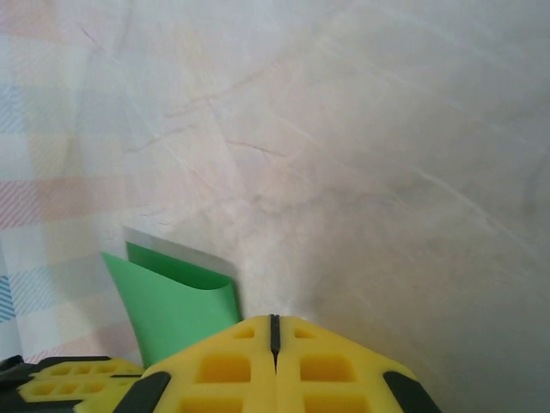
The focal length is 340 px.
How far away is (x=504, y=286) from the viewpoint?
0.204 ft

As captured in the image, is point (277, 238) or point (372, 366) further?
point (277, 238)

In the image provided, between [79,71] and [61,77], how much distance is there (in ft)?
0.117

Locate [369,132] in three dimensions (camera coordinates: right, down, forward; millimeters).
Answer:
(22, -17, 76)

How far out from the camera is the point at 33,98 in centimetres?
27.9

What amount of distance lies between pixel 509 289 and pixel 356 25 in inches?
2.45

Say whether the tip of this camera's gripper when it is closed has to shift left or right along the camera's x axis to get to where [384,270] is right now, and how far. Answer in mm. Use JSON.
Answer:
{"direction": "right", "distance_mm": 25}

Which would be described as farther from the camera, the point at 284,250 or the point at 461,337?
the point at 284,250

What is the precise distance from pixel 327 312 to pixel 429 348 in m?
0.027

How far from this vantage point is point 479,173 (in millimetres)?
62

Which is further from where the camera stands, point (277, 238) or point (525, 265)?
point (277, 238)

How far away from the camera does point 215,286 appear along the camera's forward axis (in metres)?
0.130

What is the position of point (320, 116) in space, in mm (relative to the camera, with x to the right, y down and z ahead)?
(12, -23, 85)

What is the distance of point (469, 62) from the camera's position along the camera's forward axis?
60 mm

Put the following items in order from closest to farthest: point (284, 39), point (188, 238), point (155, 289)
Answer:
1. point (284, 39)
2. point (188, 238)
3. point (155, 289)

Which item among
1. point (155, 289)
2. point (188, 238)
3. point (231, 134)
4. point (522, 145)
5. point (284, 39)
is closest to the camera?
point (522, 145)

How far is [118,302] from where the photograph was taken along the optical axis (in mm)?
210

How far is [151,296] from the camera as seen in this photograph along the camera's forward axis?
16.8cm

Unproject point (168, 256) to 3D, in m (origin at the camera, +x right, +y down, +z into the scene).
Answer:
(-0.046, 0.022, 0.153)

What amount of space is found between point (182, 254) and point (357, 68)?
10.3 centimetres

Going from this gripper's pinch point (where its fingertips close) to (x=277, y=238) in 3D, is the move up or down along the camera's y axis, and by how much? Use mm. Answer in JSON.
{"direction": "up", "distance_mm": 26}

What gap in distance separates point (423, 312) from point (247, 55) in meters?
0.083

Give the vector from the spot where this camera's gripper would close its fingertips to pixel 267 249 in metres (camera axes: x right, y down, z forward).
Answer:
(-0.003, -0.022, 0.013)

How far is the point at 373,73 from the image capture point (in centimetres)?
7.3

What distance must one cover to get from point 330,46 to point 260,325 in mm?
69

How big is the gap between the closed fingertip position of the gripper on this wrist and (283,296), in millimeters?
14

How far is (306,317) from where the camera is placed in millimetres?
99
